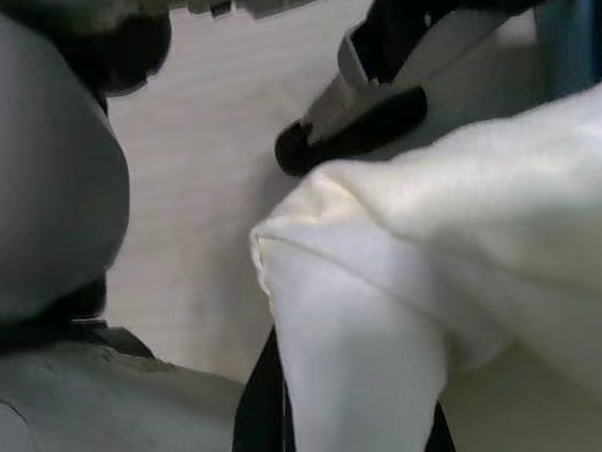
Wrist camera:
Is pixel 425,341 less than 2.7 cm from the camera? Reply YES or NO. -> NO
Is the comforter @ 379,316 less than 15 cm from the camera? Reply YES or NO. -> YES
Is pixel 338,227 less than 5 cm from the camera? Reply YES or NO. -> NO
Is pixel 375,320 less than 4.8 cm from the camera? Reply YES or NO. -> NO
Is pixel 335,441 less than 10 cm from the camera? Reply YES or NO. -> YES
